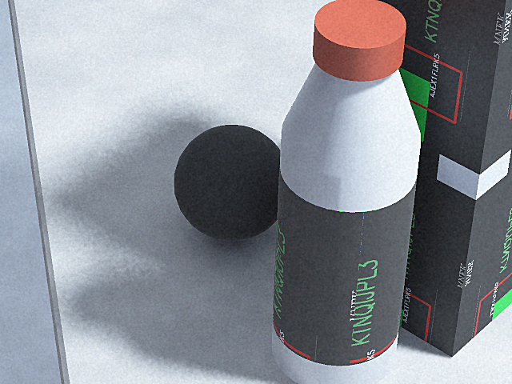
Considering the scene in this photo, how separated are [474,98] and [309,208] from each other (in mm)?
67

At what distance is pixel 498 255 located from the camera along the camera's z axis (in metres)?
0.592

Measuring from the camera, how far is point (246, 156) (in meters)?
0.623

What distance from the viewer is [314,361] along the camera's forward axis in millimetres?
579

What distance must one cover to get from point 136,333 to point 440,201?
133mm

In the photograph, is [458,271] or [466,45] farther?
[458,271]

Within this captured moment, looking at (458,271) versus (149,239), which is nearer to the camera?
(458,271)

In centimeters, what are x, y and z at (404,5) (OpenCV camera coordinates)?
(5.0, -6.3, 52.9)

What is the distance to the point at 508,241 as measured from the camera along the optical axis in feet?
1.948

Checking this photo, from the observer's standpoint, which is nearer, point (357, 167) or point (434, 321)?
point (357, 167)

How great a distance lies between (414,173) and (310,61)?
0.741ft

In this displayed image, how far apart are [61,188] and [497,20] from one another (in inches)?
9.54

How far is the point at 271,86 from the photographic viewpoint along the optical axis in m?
0.738

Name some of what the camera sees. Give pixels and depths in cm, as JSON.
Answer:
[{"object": "ball", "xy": [229, 182], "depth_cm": 62.0}]

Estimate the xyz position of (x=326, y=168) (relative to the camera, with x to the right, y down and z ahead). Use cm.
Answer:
(2.4, -0.8, 52.1)

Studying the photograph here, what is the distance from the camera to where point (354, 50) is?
49.9 centimetres

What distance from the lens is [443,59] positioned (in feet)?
1.737

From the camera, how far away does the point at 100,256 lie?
0.643 m
